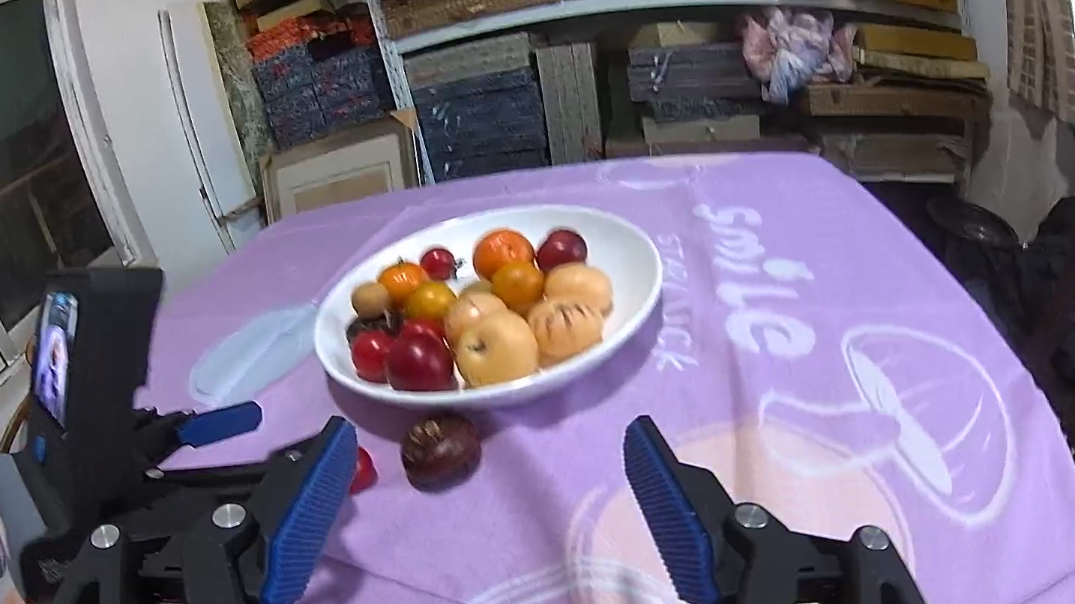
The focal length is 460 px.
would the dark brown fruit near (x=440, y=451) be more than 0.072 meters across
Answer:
no
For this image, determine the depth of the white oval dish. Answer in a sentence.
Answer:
Relative to the camera, the white oval dish sits at a depth of 0.343 meters.
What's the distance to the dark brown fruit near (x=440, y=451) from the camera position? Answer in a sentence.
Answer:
The range from the camera to the dark brown fruit near (x=440, y=451) is 0.219 meters.
